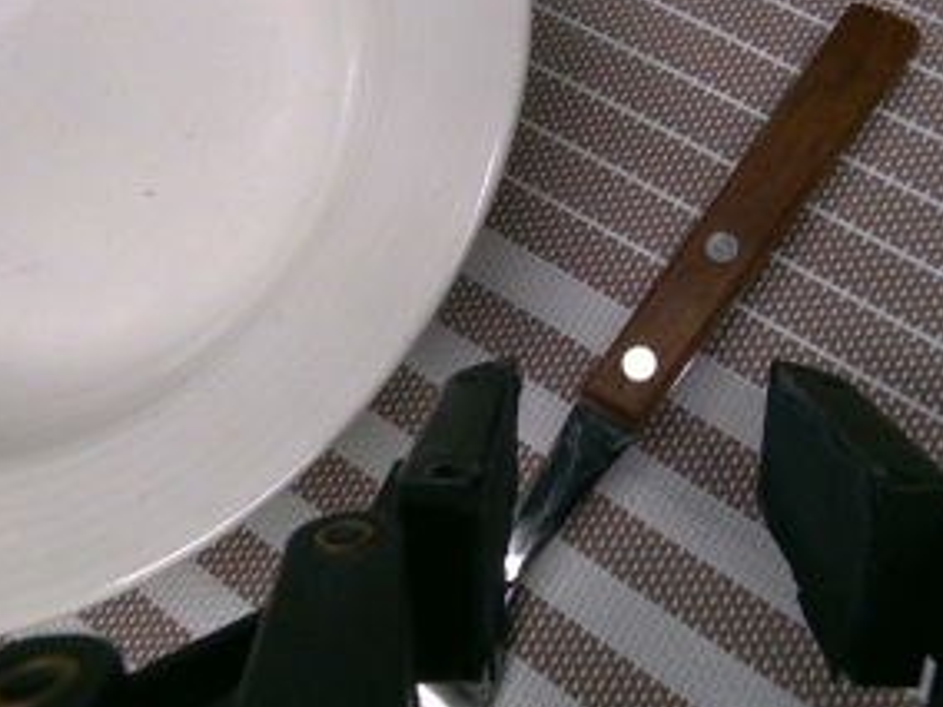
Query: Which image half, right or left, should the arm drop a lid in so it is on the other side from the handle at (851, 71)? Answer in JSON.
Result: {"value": "left"}
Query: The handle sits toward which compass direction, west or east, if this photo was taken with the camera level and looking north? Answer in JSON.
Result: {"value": "east"}
